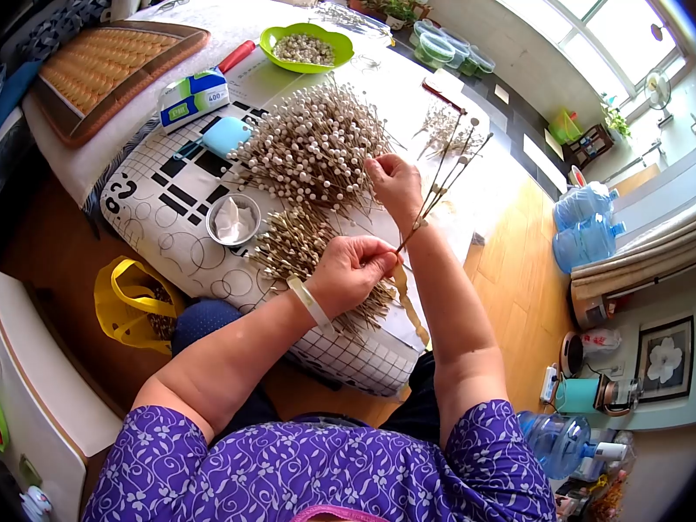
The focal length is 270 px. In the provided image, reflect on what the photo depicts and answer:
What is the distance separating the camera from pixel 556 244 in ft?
3.982

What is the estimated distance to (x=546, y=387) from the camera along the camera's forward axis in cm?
91.9

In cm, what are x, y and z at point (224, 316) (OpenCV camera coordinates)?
(-15.9, 7.3, 31.2)

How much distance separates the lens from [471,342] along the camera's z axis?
28.4 cm

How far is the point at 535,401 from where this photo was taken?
0.931 m

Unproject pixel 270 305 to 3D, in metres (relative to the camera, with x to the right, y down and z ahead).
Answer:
(-0.081, 0.047, 0.269)

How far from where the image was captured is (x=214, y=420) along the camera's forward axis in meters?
0.237

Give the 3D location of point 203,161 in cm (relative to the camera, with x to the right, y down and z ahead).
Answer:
(-26.5, -18.2, 41.2)

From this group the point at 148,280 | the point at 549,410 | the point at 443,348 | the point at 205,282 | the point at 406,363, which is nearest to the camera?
the point at 443,348

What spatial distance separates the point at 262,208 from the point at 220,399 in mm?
291

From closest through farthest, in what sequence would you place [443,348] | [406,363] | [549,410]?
1. [443,348]
2. [406,363]
3. [549,410]

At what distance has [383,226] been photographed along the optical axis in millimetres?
467

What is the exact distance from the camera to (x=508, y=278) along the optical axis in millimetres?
1052

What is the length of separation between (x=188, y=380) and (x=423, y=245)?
1.035 feet

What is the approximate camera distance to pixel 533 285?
1.096 meters

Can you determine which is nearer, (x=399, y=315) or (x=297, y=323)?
(x=297, y=323)

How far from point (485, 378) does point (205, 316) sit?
0.341 m

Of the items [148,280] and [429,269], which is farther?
[148,280]

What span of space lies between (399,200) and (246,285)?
0.818ft

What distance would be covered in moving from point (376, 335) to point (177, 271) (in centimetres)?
33.9

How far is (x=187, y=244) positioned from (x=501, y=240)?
1215 millimetres

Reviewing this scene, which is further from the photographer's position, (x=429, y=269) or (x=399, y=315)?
(x=399, y=315)

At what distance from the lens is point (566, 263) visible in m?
1.227
